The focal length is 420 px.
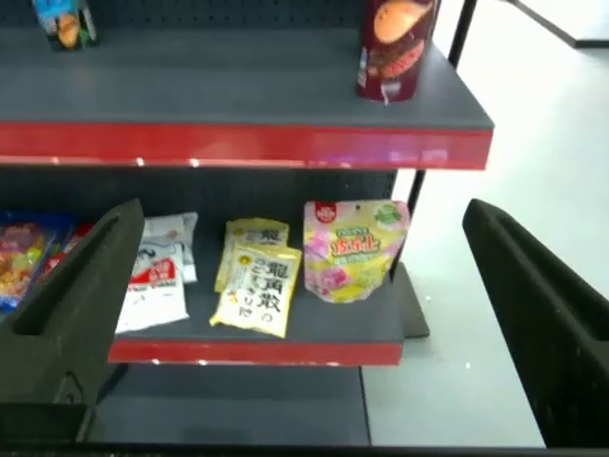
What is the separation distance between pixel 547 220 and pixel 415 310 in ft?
2.68

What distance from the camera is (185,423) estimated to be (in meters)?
1.00

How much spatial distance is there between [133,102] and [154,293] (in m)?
0.39

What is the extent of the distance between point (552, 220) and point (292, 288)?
1443mm

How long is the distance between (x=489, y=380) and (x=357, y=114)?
3.549 ft

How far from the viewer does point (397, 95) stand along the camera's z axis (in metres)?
0.44

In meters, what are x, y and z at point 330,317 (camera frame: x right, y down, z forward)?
(0.046, 0.162, 0.759)

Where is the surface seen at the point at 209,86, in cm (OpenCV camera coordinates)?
(-10.7, -16.1, 47.0)

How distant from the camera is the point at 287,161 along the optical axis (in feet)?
1.38

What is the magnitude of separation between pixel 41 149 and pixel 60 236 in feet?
1.64

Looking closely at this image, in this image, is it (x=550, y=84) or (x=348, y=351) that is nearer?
(x=348, y=351)

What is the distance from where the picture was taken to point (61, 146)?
1.314ft

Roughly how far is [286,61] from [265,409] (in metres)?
0.83

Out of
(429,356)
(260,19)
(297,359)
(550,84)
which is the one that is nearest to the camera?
(260,19)

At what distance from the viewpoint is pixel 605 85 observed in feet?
8.45

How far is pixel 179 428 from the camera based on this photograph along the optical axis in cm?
98.7

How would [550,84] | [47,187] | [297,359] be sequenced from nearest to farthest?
[297,359] → [47,187] → [550,84]

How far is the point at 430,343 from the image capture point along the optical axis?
129.3 cm

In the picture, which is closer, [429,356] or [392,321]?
[392,321]

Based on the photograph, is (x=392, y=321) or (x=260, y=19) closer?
(x=260, y=19)

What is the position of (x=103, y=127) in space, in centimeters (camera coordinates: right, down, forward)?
(-19.7, -9.9, 39.7)

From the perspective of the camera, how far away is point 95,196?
85.8cm

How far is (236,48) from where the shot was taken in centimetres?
57.0
